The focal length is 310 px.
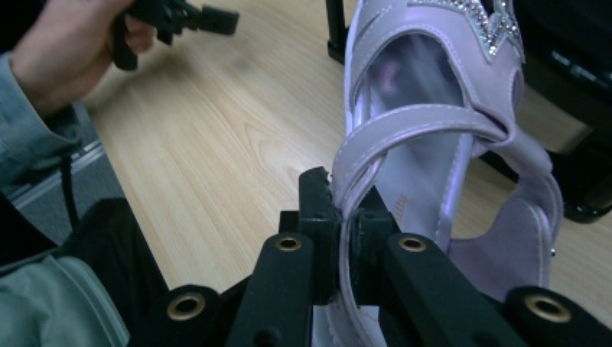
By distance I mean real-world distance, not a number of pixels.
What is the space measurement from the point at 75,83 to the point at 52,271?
18.7cm

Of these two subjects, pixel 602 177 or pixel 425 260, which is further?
pixel 602 177

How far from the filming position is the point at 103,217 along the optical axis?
0.37m

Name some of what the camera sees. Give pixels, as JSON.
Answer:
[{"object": "lilac sandal", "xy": [449, 145]}]

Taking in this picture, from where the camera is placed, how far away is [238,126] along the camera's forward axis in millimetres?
302

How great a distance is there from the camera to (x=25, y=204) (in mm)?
1217

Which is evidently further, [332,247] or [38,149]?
[38,149]

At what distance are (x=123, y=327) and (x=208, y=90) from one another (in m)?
0.24

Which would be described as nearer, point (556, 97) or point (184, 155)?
point (556, 97)

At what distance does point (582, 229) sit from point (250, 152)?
24.8 centimetres

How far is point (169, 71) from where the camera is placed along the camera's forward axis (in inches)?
14.54

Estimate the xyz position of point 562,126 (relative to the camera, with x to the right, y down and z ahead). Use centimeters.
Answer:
(19.7, -3.7, 23.7)

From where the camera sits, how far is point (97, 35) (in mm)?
290

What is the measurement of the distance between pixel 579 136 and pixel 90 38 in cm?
41.9

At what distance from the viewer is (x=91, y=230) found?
358 millimetres

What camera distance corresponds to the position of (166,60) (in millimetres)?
383

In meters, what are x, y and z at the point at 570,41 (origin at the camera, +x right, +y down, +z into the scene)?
(0.123, -0.062, 0.144)

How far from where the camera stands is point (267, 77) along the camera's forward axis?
0.33 m
